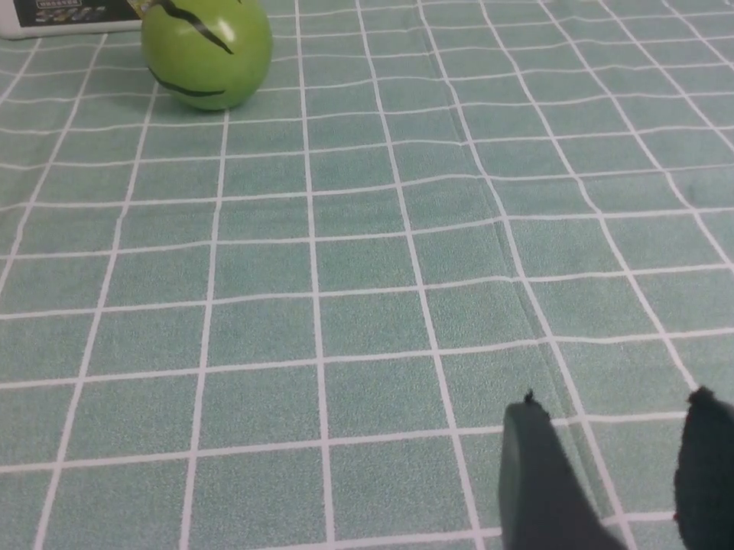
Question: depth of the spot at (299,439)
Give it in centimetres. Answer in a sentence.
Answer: The depth of the spot at (299,439) is 25.8 cm.

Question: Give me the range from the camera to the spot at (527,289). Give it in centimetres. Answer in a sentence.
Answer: Along the camera's viewing axis, the spot at (527,289) is 31.4 cm out.

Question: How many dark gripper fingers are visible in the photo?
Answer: Two

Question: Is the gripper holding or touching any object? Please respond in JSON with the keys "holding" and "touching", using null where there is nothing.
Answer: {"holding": null, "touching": null}

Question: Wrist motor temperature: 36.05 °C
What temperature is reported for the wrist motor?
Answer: 36.05 °C

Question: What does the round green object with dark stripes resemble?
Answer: A watermelon

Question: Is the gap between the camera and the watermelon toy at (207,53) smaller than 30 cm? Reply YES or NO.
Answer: NO

